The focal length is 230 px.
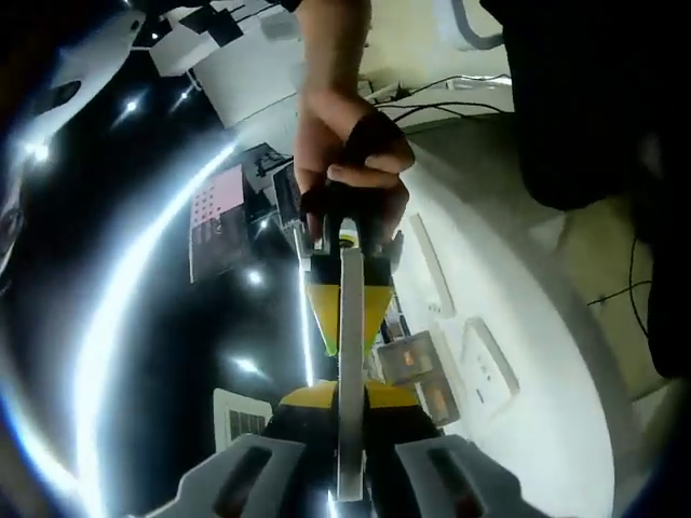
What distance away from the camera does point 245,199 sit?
0.954m

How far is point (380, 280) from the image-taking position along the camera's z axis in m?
0.168

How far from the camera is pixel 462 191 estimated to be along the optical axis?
0.145 meters

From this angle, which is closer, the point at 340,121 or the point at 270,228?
the point at 340,121

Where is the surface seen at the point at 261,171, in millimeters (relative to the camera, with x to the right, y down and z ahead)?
(-763, -882, 1721)

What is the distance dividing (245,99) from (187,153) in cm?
163.0

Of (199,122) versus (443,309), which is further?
(199,122)

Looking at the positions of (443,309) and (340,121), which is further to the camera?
(443,309)

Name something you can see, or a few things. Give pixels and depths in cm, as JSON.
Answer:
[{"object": "thin flat silver-grey strip", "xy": [351, 324], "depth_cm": 8.9}]

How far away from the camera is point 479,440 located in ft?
0.873

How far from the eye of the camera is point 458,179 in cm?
14.3

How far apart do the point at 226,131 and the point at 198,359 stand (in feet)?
13.761

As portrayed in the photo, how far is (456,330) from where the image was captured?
0.945ft

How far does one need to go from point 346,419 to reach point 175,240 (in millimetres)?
2979

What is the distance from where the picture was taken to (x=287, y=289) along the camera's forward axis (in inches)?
180.05

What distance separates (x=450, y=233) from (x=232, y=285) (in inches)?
132.39

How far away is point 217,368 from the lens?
84.15 inches

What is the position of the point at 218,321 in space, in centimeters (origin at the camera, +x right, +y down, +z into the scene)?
(-166.0, 60.1, 249.1)
